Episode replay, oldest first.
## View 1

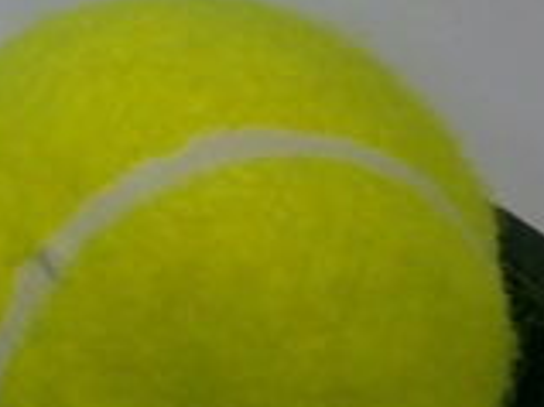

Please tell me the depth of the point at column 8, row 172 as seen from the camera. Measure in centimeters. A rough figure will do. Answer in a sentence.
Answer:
The depth is 6 cm.
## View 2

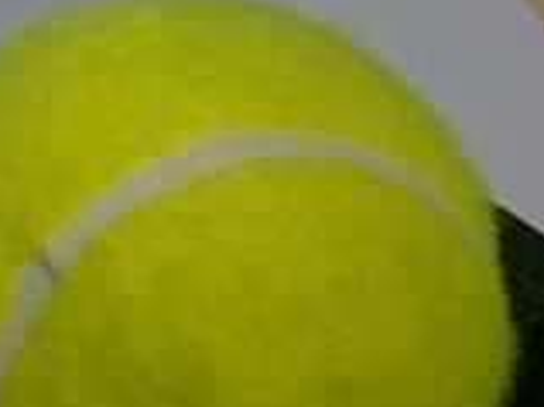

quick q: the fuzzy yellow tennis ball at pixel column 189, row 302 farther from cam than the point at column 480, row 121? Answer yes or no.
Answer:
no
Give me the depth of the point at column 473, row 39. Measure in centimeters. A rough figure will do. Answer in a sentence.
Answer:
The camera is 34 cm from the point at column 473, row 39.
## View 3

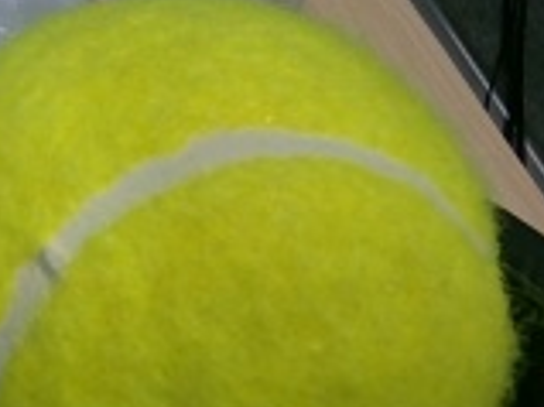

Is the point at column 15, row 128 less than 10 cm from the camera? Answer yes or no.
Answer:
yes
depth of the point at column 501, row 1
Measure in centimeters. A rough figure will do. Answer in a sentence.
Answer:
The depth is 150 cm.
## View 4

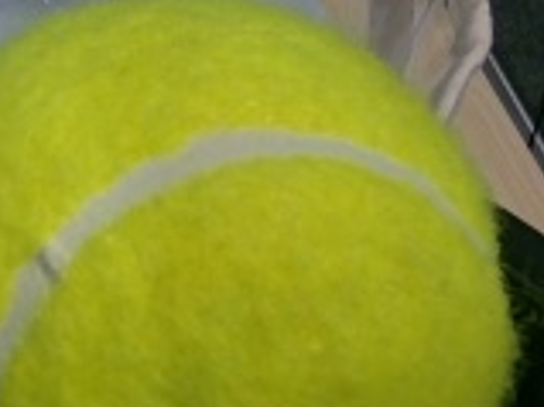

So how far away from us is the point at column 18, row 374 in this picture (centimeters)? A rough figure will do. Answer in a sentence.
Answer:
It's roughly 5 cm from the lens.
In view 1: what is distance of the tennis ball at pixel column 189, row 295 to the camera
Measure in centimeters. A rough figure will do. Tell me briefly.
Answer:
6 cm or so.
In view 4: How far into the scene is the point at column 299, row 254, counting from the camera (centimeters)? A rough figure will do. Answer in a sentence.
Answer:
I'd say 6 cm.
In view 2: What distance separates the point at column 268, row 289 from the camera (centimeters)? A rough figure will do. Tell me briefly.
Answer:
6 cm.
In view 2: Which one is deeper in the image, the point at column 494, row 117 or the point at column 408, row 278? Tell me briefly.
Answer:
the point at column 494, row 117
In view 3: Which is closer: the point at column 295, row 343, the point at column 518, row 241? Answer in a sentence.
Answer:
The nearer one is the point at column 295, row 343.
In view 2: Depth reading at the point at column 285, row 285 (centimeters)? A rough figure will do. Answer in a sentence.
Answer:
I'd say 6 cm.
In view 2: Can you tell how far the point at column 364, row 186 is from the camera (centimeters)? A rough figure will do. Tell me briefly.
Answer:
6 cm or so.
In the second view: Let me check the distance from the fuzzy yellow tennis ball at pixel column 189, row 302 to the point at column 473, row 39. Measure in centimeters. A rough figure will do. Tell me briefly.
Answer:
31 cm or so.
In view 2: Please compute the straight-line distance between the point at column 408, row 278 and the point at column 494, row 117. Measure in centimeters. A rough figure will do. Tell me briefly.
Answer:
Roughly 28 cm.
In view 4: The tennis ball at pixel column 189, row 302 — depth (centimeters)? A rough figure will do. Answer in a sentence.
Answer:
It's about 6 cm away.
